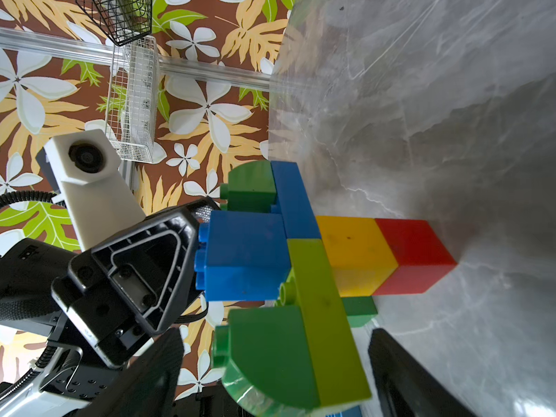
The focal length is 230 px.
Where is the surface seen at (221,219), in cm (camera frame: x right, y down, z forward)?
(-2.9, 0.5, 11.8)

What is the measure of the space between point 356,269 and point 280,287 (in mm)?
39

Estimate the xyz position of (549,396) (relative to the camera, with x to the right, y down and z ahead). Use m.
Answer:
(0.107, 0.069, 0.094)

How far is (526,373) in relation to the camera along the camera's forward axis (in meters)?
0.10

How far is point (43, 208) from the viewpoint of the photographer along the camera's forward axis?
0.62 m

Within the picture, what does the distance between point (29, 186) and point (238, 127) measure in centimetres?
58.9

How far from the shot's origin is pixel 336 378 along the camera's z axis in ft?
0.26

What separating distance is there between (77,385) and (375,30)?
0.42 metres

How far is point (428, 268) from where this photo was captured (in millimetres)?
130

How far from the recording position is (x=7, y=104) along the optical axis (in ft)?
2.03

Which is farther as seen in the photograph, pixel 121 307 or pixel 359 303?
pixel 359 303

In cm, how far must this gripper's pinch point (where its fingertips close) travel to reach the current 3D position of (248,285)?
2.6

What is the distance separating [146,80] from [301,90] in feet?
1.30

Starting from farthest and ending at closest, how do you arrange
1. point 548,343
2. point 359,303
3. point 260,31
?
point 260,31 > point 359,303 > point 548,343

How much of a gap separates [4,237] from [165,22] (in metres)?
0.66

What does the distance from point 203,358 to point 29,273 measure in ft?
2.04

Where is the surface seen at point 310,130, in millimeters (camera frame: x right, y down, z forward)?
(50, -111, 363)

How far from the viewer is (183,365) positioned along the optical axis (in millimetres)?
674

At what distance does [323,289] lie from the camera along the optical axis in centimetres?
10.2

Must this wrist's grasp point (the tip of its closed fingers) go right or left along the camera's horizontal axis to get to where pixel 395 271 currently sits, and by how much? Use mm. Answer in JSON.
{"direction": "right", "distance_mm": 63}

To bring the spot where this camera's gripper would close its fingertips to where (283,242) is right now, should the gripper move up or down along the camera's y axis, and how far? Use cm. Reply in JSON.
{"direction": "up", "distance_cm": 3.5}

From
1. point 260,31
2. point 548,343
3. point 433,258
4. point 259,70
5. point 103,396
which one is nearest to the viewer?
point 103,396

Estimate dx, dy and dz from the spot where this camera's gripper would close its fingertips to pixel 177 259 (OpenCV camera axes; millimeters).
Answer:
(-54, -24, 33)

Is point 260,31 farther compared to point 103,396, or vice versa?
point 260,31

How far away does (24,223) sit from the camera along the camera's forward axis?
1.990 ft

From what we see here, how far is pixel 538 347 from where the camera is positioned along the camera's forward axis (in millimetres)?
97
